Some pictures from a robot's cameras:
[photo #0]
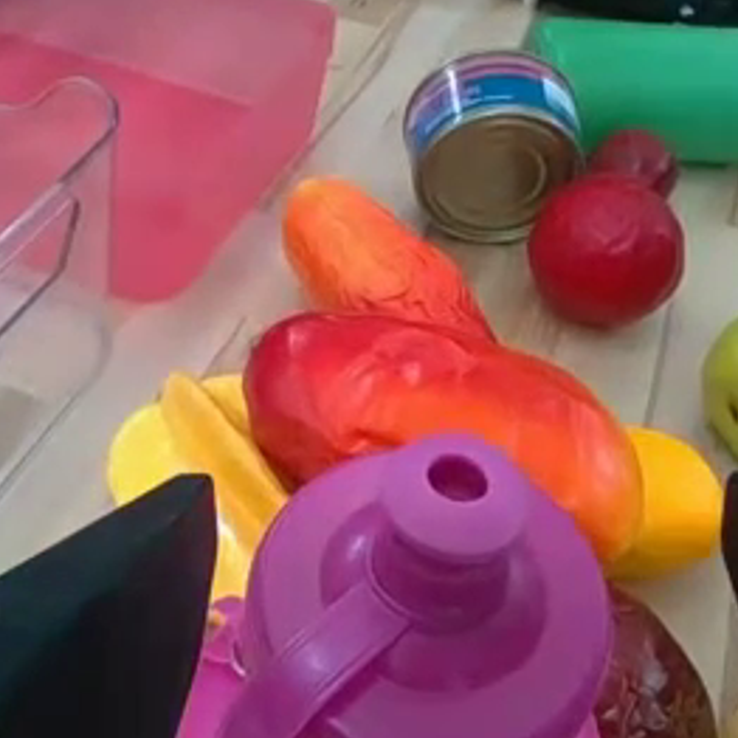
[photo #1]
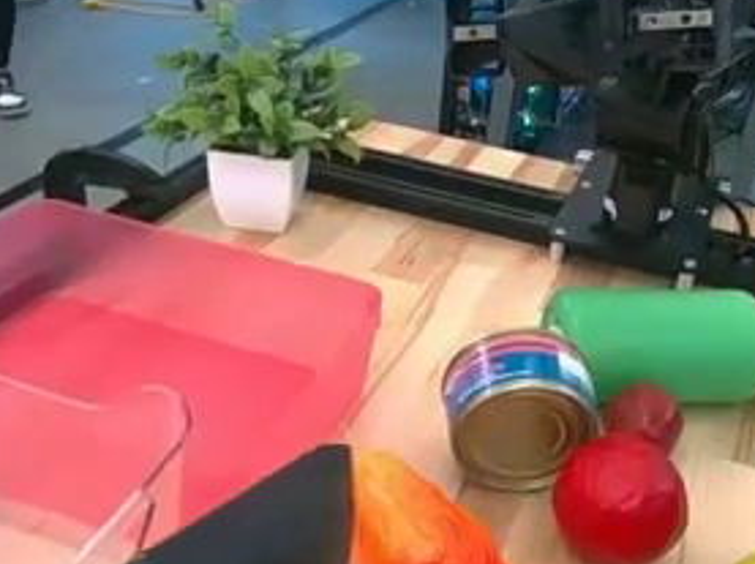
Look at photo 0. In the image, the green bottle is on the right.
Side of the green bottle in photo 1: right.
